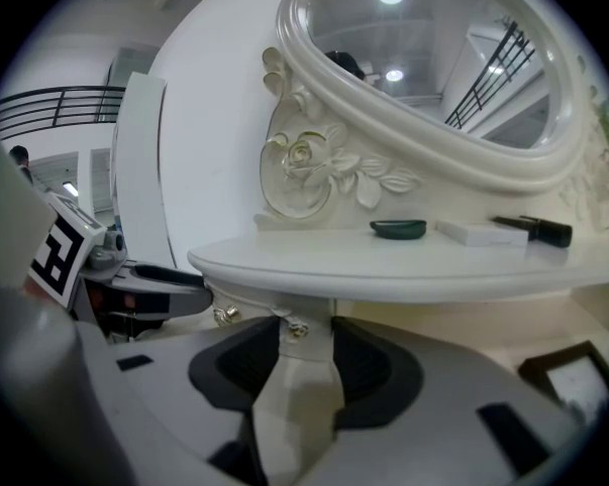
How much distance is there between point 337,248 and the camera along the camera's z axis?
0.120 meters

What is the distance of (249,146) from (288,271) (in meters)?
0.316

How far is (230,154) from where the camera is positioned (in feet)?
1.031

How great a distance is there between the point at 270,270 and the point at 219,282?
6.9 centimetres

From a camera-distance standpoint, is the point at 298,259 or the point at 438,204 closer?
the point at 298,259

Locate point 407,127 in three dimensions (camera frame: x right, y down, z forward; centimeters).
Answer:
(10.3, -11.6, 11.2)

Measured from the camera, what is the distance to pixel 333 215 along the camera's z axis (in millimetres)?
191

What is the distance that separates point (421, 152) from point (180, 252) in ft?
3.004

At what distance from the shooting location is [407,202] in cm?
14.7

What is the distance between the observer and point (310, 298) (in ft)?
0.319

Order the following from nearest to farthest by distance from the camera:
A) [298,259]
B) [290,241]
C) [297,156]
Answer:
1. [298,259]
2. [290,241]
3. [297,156]

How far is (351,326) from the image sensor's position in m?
0.081

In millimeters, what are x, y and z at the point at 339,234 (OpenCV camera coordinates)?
(37, -9, 158)

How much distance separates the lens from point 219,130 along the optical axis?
0.317m

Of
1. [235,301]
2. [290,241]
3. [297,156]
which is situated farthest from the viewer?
[297,156]

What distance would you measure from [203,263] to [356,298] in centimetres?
13.1

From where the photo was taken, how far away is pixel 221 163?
33.8 centimetres

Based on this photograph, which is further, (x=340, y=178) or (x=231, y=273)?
(x=340, y=178)

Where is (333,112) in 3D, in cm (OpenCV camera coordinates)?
(3.5, -16.0, 14.9)

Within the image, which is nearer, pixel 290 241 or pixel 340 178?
pixel 290 241

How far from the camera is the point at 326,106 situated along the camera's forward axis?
149mm

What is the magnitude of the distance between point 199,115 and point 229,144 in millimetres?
244

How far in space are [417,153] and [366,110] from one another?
72 millimetres
